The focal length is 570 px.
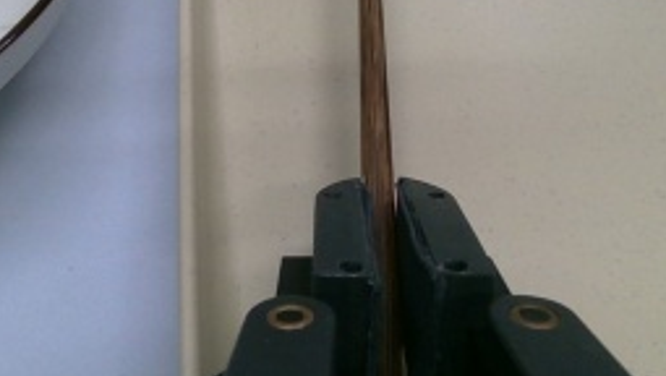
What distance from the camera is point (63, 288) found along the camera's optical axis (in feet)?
0.35

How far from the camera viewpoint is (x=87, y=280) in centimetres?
10.9

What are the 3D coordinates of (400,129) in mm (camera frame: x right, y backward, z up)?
(16, -134, 14)

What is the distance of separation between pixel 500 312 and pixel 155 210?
76 millimetres

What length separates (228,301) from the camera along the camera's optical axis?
10.7 centimetres

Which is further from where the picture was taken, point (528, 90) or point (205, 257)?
point (528, 90)

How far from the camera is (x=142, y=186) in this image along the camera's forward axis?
0.12 metres

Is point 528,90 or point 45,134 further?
point 528,90

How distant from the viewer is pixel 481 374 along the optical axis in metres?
0.07

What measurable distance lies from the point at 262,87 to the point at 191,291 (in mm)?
56

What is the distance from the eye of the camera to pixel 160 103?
0.13 meters

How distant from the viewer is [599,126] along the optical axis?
14.1 cm

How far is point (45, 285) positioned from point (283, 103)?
0.211ft

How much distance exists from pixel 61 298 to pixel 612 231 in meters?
0.12

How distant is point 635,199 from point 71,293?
4.83 inches

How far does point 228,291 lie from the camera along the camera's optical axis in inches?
4.24

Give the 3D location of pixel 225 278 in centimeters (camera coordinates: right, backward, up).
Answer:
(-2.1, -10.9, -1.7)

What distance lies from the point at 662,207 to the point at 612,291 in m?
0.03

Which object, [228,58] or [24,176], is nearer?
[24,176]

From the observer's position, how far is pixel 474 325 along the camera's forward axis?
0.245ft

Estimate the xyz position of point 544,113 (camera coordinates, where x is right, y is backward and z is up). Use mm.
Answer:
(52, -141, 18)
